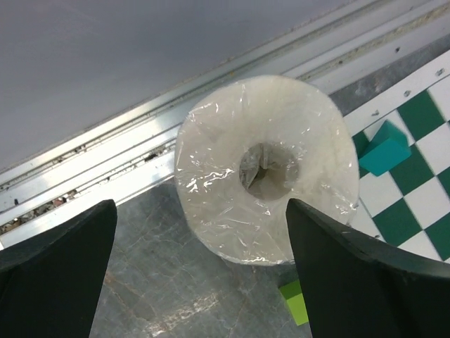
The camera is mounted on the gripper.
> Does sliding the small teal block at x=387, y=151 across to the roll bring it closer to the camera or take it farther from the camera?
closer
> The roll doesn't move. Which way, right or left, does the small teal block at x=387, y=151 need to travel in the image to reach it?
left
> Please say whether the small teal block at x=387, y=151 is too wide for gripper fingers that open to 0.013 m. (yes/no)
Yes
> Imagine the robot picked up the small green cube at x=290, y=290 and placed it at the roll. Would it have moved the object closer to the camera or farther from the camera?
closer
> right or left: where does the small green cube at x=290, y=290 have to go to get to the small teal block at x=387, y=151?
right
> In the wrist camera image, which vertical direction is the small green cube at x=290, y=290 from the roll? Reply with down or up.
down
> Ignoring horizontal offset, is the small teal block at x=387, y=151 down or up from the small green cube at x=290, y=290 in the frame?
up
